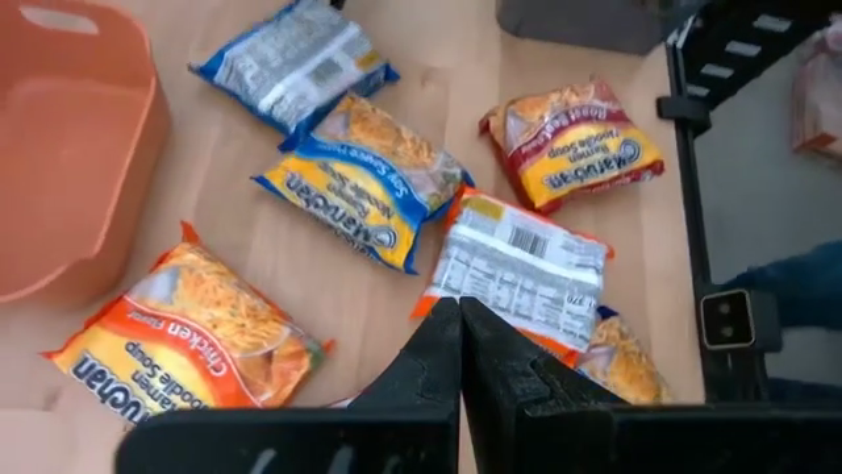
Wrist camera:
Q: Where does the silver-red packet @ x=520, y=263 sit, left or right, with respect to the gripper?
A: I'm going with right.
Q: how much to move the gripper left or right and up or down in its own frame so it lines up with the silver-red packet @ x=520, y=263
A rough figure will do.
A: Go 6 centimeters to the right and 7 centimeters down.
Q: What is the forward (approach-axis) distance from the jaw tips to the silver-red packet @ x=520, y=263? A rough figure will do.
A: 19 centimeters from the fingertips.
